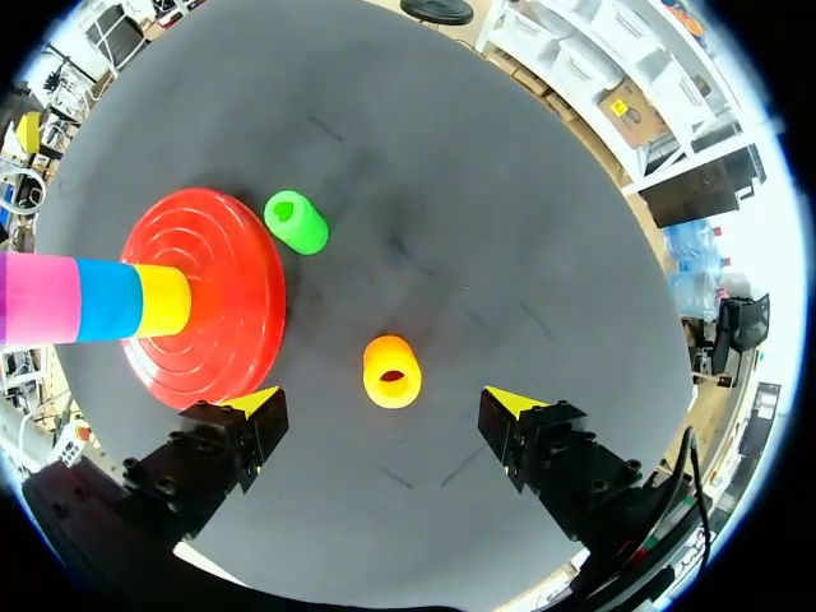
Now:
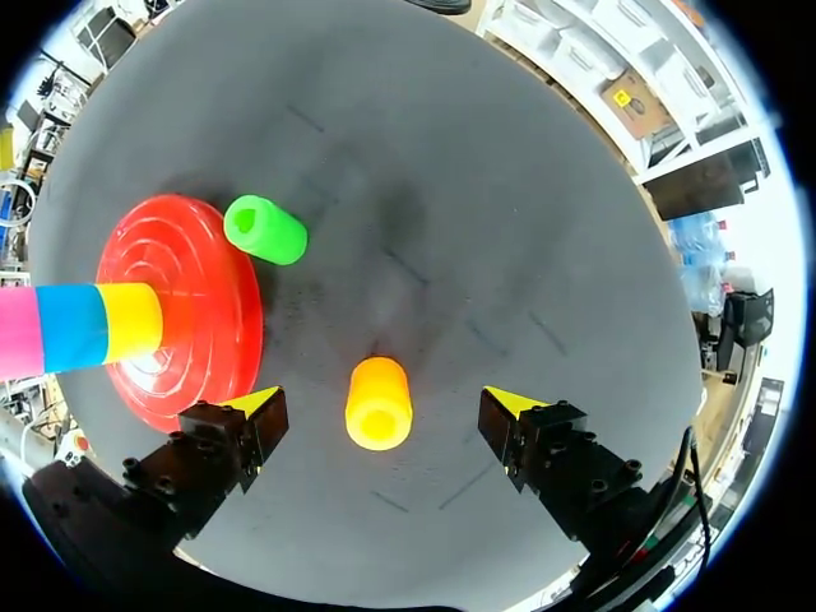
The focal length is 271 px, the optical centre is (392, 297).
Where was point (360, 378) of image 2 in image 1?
[371, 354]
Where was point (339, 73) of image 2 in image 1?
[356, 86]
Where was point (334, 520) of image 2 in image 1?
[341, 499]
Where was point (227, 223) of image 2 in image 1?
[268, 213]
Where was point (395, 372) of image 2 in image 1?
[403, 349]
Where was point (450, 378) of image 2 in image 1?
[451, 357]
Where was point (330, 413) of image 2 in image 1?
[344, 387]
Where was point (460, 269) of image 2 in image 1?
[460, 262]
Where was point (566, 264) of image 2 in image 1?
[554, 260]
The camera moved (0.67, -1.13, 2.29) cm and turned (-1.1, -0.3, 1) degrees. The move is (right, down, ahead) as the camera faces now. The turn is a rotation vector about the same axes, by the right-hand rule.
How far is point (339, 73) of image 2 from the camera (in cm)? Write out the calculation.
Same point in image 1: (356, 86)
Lens distortion: too large to triangulate
Depth by eye ≈ 14.4 cm
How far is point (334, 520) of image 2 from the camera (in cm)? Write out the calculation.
Same point in image 1: (341, 499)
Lens distortion: too large to triangulate
Depth by eye ≈ 15.1 cm
